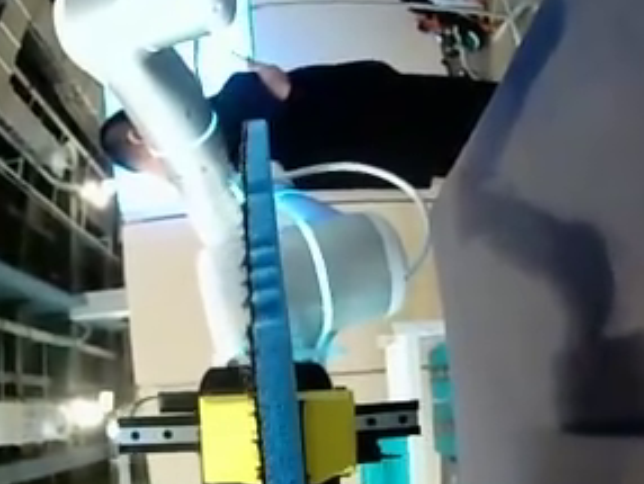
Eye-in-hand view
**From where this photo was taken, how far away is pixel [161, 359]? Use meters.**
2.13

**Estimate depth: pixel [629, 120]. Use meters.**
0.39

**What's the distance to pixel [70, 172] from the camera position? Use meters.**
6.73

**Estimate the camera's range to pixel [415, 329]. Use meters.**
1.70

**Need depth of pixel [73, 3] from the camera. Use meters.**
0.40

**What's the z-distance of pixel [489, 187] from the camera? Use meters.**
0.74

